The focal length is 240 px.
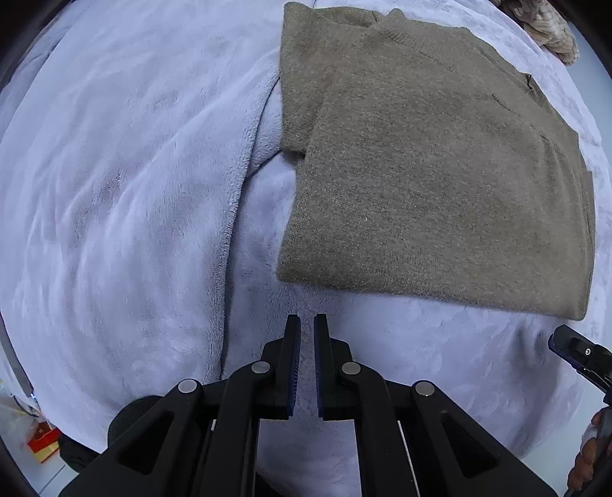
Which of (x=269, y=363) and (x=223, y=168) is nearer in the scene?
(x=269, y=363)

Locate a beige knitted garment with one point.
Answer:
(542,27)

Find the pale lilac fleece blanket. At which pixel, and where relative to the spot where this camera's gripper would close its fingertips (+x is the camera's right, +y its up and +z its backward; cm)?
(126, 199), offset (-14.0, 8.2, -0.9)

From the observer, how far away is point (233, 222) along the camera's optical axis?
0.14 meters

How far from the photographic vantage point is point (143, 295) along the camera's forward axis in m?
0.14

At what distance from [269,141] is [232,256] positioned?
0.08 m

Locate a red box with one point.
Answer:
[41, 439]

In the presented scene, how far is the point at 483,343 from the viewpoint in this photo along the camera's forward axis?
0.16m

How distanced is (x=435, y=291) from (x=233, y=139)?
0.18 m

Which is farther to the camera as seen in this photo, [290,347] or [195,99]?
[195,99]

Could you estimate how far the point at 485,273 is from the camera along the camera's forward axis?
15.7cm

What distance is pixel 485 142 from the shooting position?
0.507 feet

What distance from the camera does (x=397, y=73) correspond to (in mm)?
145

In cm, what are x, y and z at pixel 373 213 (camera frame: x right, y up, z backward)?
(4.4, 3.1, -15.0)

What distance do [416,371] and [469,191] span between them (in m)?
0.15

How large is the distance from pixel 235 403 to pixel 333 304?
0.10 m

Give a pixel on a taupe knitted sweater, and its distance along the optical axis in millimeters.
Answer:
(439, 168), 152 millimeters

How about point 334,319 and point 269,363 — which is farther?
point 334,319

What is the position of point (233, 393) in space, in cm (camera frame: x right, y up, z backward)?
(-2.2, -4.0, -6.1)

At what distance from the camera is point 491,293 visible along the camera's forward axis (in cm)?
15.7

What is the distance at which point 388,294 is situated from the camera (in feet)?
0.51
